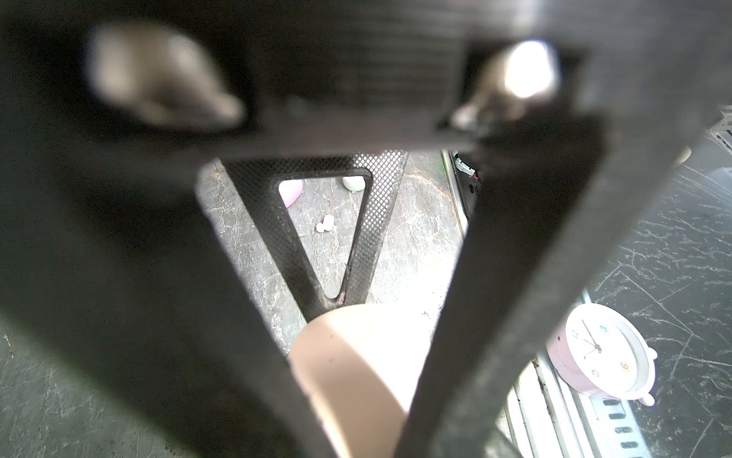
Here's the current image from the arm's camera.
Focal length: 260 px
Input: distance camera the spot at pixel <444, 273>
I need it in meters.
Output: 0.34
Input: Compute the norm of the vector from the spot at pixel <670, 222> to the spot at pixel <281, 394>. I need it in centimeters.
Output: 58
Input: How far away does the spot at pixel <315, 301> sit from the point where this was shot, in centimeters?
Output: 10
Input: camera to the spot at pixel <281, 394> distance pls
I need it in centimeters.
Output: 3
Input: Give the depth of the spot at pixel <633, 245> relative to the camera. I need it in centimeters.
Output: 36
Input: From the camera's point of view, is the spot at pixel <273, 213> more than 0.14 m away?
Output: nope
